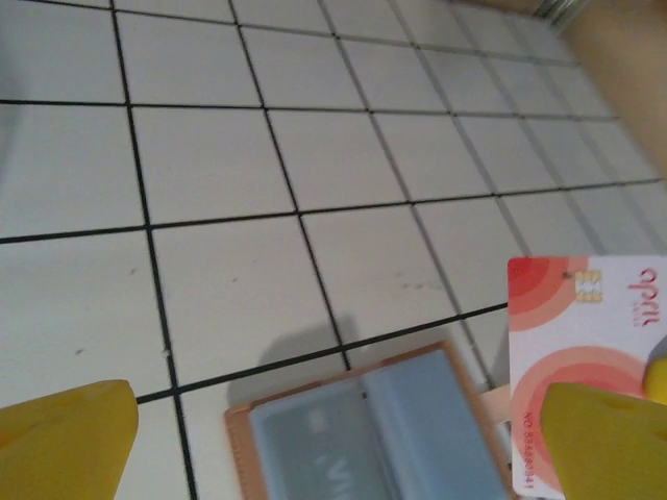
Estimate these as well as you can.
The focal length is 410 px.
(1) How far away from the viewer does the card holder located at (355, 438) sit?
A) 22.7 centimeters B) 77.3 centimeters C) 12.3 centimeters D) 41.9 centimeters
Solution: A)
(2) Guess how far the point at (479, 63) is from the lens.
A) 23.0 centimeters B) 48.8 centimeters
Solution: B)
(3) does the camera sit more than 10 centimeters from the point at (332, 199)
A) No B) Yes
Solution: B)
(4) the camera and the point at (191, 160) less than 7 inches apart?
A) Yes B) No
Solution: B)
